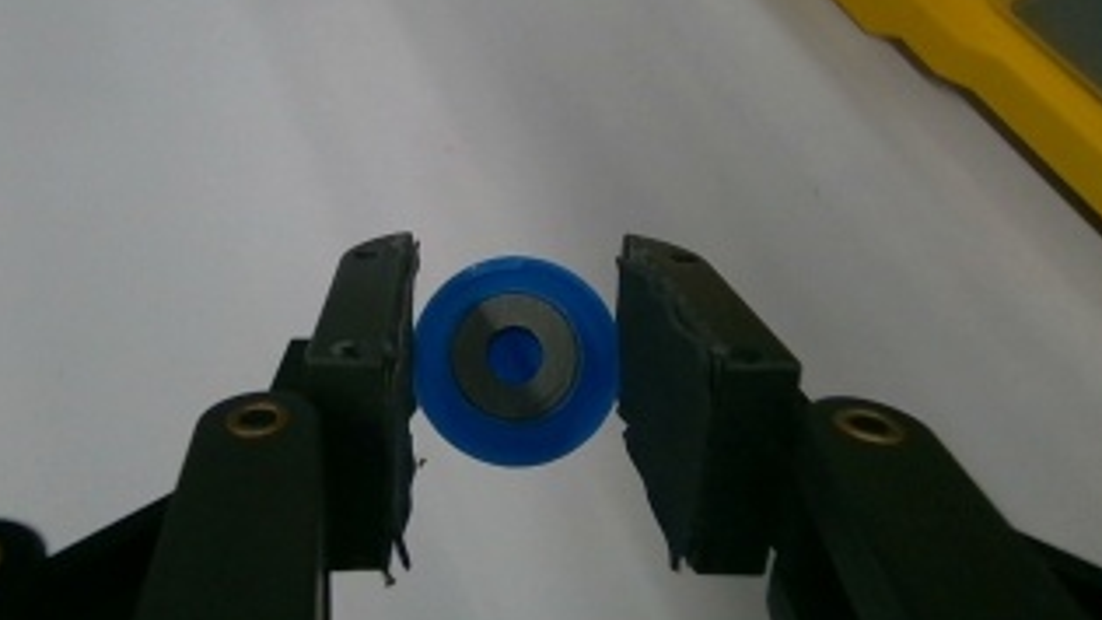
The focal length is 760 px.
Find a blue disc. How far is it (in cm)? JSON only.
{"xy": [516, 331], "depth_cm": 8.8}
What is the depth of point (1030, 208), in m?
0.201
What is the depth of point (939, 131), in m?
0.214
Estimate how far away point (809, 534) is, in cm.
6.6
